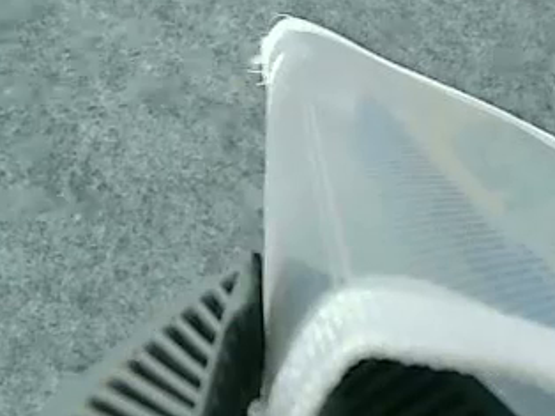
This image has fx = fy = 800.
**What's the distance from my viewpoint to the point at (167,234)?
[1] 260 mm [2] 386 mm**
[1]

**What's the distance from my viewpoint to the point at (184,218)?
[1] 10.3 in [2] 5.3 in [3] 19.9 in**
[1]

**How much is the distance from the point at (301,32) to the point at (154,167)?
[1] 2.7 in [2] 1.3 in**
[1]

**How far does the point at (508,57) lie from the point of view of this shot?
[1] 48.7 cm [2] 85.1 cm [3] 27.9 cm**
[3]

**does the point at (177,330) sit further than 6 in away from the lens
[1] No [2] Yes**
[1]

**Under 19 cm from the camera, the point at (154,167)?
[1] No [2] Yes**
[1]

